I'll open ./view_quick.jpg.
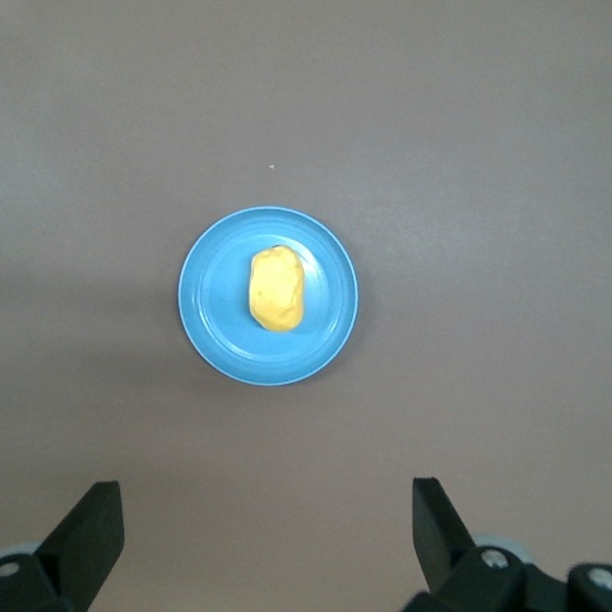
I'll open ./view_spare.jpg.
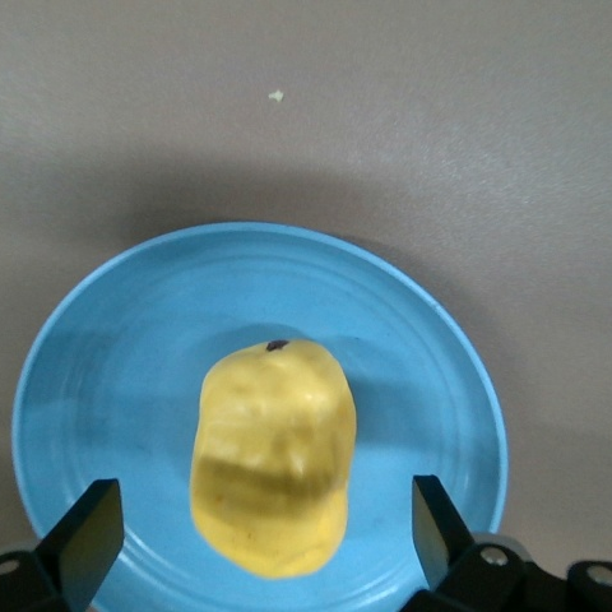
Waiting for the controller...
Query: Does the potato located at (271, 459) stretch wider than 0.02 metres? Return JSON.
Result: {"estimate": true}
